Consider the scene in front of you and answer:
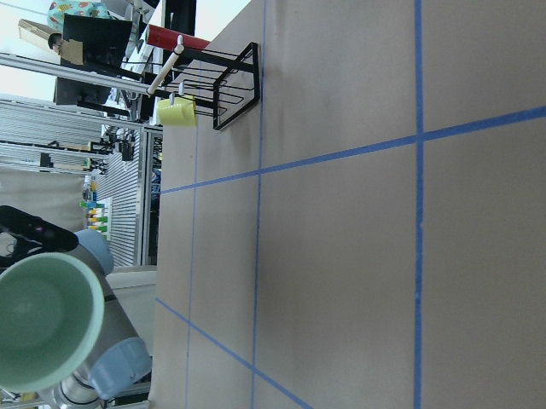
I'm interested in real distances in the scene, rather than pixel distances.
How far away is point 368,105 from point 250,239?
1.317 feet

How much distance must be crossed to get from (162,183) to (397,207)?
116.0 cm

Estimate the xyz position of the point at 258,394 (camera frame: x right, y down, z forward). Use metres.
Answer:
(-0.028, 0.373, 0.763)

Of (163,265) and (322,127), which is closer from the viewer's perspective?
(322,127)

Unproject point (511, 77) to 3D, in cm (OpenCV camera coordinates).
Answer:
(22.8, -12.0, 37.5)

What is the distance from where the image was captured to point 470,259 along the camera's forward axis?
401 millimetres

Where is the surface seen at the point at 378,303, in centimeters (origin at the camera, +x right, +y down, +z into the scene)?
(13.5, 13.0, 50.7)

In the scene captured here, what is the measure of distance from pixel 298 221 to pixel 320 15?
347 millimetres

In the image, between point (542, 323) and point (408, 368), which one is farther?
point (408, 368)

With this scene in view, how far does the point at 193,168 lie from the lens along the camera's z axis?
46.48 inches

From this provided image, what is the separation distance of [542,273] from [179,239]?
3.498 feet

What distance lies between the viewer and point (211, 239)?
1.026 m

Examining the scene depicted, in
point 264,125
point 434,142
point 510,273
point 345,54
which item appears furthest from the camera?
point 264,125

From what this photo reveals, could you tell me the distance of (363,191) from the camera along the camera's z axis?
54.4cm

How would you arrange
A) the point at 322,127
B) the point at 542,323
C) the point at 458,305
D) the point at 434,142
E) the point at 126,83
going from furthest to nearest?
1. the point at 126,83
2. the point at 322,127
3. the point at 434,142
4. the point at 458,305
5. the point at 542,323

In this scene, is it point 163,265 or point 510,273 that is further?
point 163,265

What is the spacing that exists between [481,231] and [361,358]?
0.796 feet

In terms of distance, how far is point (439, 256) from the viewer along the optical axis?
1.417 ft

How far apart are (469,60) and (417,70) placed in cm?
6.9

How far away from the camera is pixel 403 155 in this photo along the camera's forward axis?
0.484 meters

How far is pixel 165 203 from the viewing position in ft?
4.717

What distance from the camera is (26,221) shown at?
0.410m

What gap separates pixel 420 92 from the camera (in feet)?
1.536
